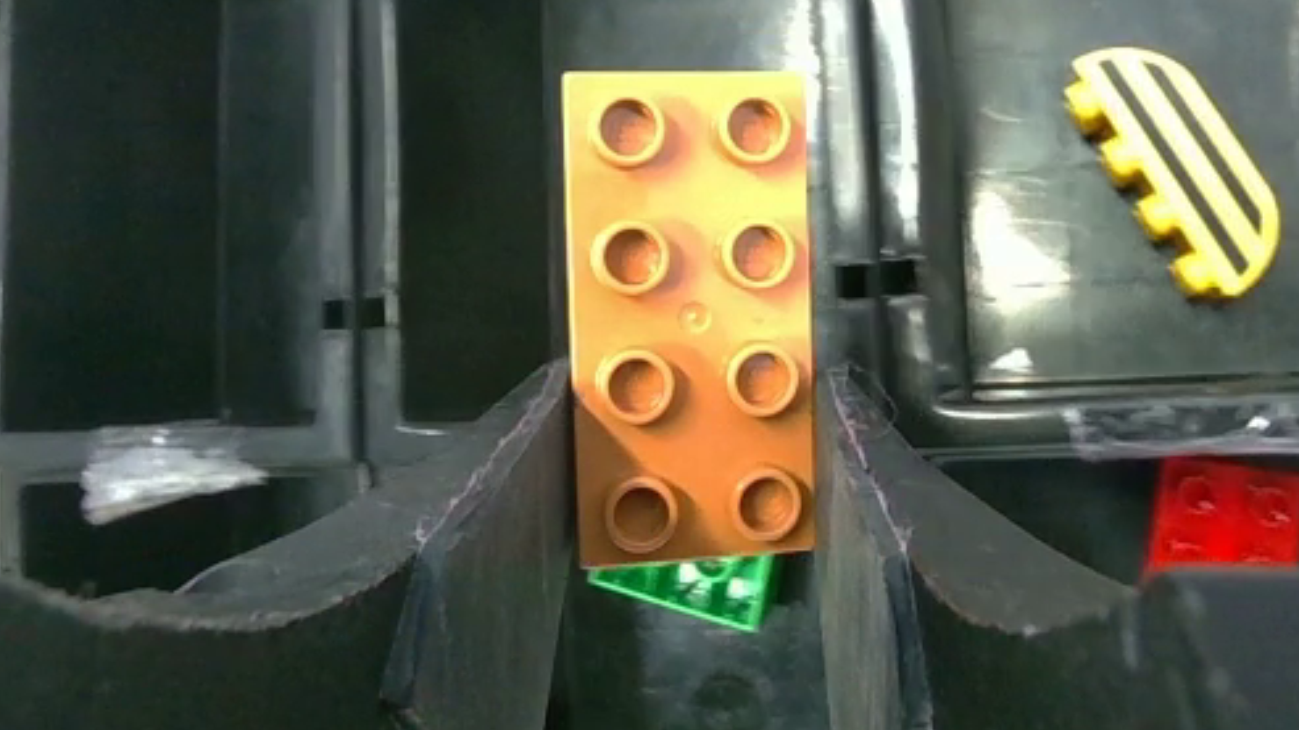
1. In the image, should the green brick at (725, 589) move up or down to reach the orange-yellow brick at (686, 162)?
a. down
b. up
b
2. From the camera's point of view, does the orange-yellow brick at (686, 162) need to move closer or farther to get to the green brick at (725, 589)?
a. farther
b. closer
a
3. Is the orange-yellow brick at (686, 162) skinnier than 0.49 in?
a. Yes
b. No
b
